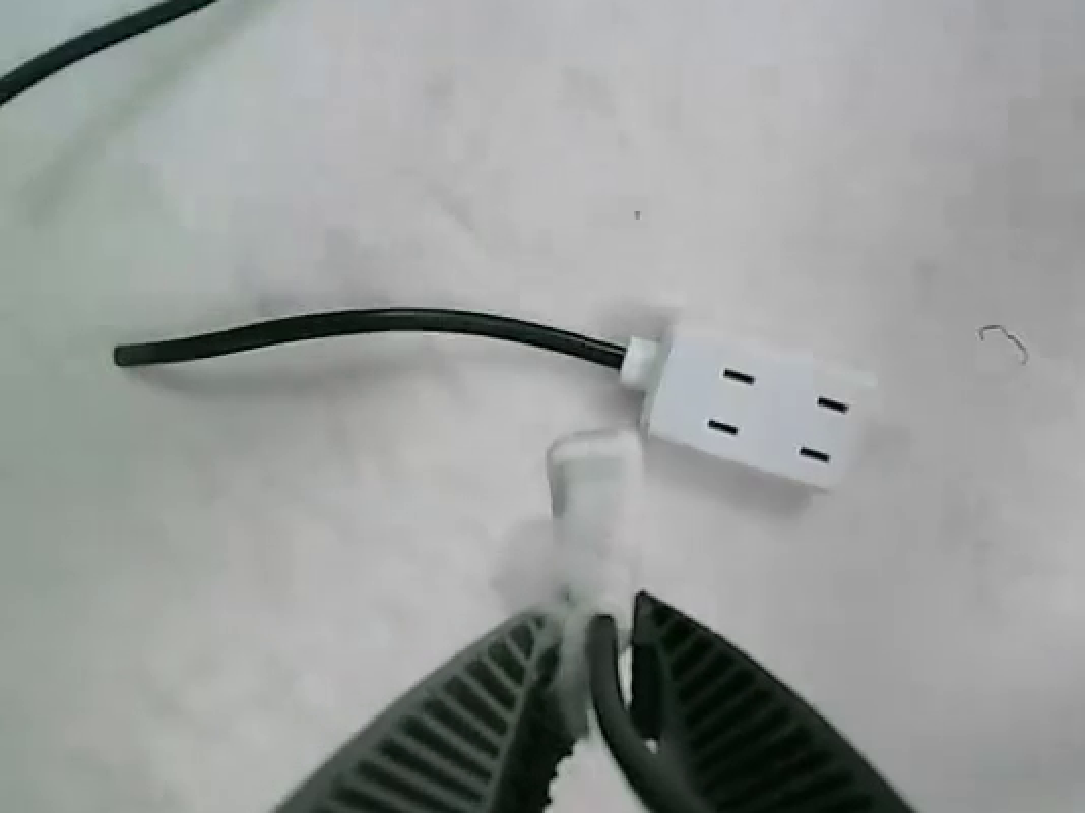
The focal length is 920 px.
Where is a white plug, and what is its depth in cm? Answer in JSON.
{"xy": [764, 409], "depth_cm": 22.2}
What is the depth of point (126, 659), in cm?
25.4
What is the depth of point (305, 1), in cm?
19.7
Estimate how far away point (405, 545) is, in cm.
23.9
